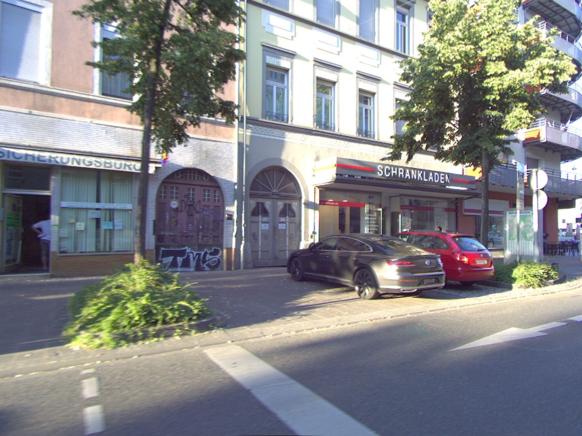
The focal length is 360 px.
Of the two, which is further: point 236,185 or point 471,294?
point 236,185

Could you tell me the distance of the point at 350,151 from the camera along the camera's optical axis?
15.9m

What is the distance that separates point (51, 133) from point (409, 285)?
403 inches

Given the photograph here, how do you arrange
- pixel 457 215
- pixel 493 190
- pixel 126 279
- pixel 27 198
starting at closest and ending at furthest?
pixel 126 279 → pixel 27 198 → pixel 457 215 → pixel 493 190

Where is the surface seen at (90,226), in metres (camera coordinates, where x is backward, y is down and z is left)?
(-10.57, 0.25, 6.01)

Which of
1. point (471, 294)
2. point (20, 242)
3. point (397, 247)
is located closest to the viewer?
point (397, 247)

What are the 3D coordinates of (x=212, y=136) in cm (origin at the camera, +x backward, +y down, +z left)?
(-1250, -276, 277)

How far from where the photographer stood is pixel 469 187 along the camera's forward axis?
20.4m

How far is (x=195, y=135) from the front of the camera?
39.9 feet

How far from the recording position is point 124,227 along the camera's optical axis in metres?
11.0

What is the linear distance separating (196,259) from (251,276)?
2765 mm

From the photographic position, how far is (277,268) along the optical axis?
12476mm

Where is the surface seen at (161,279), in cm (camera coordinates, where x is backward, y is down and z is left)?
(-646, 107, 236)

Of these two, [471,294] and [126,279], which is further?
[471,294]

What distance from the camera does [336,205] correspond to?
1824cm

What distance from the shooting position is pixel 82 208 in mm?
10459

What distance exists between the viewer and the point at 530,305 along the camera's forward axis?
743cm

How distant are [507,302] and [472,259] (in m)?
1.70

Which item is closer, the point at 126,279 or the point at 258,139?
the point at 126,279

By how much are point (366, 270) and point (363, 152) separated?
927 centimetres

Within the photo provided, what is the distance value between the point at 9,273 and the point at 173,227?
15.1ft

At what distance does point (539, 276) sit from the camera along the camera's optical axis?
35.2 ft

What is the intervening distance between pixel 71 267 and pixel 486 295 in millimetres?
11086
